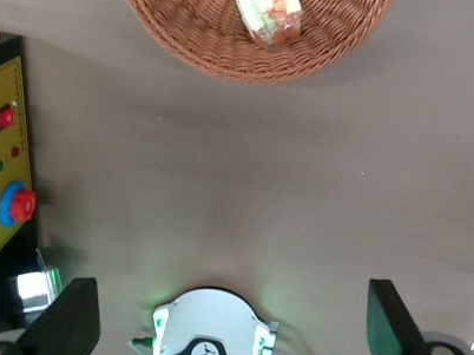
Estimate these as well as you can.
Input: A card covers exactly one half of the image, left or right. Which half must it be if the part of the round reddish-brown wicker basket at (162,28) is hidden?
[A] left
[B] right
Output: A
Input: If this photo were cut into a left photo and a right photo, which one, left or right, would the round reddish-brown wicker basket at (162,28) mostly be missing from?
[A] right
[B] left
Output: A
